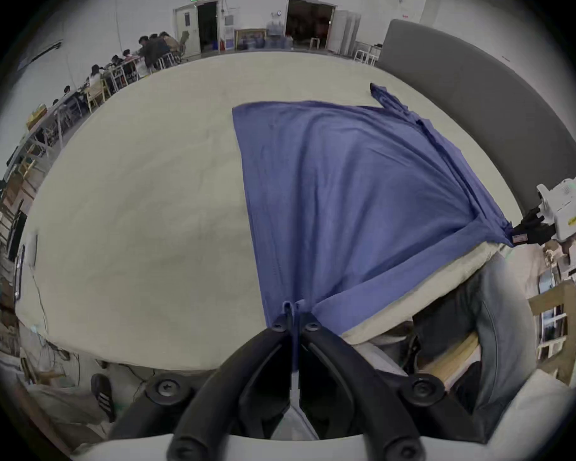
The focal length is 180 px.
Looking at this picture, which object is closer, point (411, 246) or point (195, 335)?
point (195, 335)

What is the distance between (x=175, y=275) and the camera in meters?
0.20

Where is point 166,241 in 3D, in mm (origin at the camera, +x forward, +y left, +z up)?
(201, 159, -13)

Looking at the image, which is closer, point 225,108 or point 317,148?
point 317,148

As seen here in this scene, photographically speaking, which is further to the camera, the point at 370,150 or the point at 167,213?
the point at 370,150

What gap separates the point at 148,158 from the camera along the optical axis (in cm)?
23.8

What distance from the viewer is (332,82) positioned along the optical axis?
0.47m

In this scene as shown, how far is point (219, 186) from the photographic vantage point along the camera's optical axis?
222 mm

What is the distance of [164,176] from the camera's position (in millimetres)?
219

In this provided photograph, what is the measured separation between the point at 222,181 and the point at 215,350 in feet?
0.70

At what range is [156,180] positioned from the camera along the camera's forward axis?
0.704 feet

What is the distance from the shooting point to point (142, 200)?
7.78 inches

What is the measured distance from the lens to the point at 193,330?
0.18m

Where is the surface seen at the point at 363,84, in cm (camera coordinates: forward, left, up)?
(52.1, -29.3, 58.6)

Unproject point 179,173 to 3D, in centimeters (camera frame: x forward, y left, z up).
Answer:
(22.3, 15.7, 8.4)

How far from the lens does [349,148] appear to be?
0.802ft

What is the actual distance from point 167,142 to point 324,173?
28.4 centimetres

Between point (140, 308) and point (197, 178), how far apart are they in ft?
0.64

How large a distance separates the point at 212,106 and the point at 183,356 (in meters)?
0.47

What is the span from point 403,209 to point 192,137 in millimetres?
365

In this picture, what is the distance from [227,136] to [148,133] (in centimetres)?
21.3

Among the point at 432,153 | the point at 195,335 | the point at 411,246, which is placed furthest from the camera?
the point at 432,153

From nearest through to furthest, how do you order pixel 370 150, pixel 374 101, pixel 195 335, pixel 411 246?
pixel 195 335 → pixel 411 246 → pixel 370 150 → pixel 374 101
